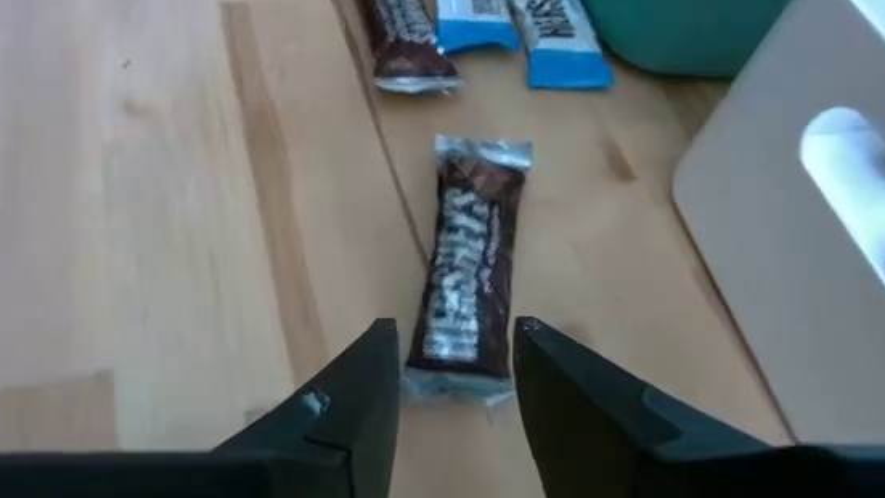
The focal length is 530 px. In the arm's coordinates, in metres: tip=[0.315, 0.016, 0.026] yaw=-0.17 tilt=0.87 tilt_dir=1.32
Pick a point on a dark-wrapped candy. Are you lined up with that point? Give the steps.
Dark-wrapped candy: at (464, 277)
Going straight down, the gripper lands at: (452, 382)
Gap right in the image: about 0.003 m
Gap up in the image: about 0.029 m
Image right, in the arm's axes = (cos(yaw), sin(yaw)) = (cos(-0.17), sin(-0.17)) = (0.986, -0.169)
Image up, in the arm's axes = (-sin(yaw), cos(yaw)) = (0.169, 0.986)
Move = gap right * image right + gap up * image up = 0.003 * (0.986, -0.169) + 0.029 * (0.169, 0.986) = (0.008, 0.028) m
Target = tip + move = (0.315, 0.016) + (0.008, 0.028) = (0.323, 0.044) m
Distance to move = sqrt(0.008^2 + 0.028^2) = 0.029 m
Lined up (within 0.02 m)? 0.029 >= 0.02, so no
